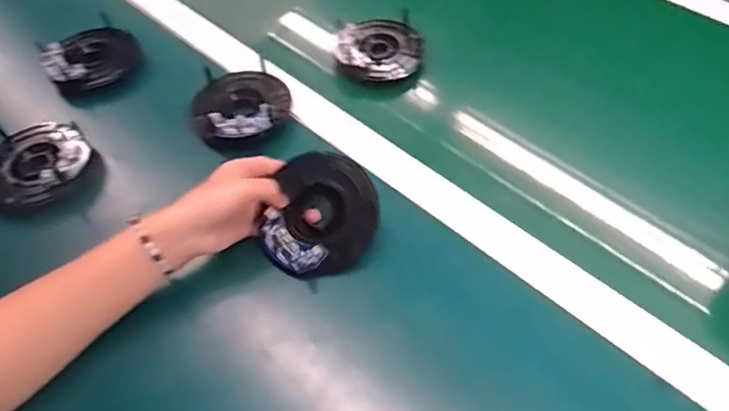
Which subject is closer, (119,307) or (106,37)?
(119,307)

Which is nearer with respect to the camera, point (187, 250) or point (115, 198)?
point (187, 250)

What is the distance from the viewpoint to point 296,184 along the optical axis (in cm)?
47.0

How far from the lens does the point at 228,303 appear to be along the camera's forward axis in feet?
1.485

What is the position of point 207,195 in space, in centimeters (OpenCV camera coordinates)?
(-12.1, -0.8, 42.4)

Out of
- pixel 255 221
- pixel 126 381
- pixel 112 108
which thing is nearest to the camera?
pixel 126 381

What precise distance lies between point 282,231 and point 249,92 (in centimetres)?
19.0

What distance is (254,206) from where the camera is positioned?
449 millimetres

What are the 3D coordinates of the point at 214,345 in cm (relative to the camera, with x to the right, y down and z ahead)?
(-11.8, 11.0, 43.1)

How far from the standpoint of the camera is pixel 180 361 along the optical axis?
42.3 cm

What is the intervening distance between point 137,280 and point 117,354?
0.198 feet

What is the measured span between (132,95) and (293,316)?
1.098 ft

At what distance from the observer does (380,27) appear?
63.1cm

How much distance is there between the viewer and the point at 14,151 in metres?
0.532

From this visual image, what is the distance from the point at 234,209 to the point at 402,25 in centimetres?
32.8

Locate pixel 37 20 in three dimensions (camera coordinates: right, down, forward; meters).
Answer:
(-0.522, -0.296, 0.874)

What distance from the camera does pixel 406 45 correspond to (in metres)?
0.618

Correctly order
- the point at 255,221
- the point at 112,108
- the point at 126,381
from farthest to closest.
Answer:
the point at 112,108, the point at 255,221, the point at 126,381

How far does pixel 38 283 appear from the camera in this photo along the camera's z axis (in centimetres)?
39.6

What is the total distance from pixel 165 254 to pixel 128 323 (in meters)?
0.069

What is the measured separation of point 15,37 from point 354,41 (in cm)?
66.0

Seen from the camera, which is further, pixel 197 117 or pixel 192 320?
pixel 197 117

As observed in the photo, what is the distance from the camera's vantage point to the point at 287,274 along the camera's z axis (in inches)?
18.16
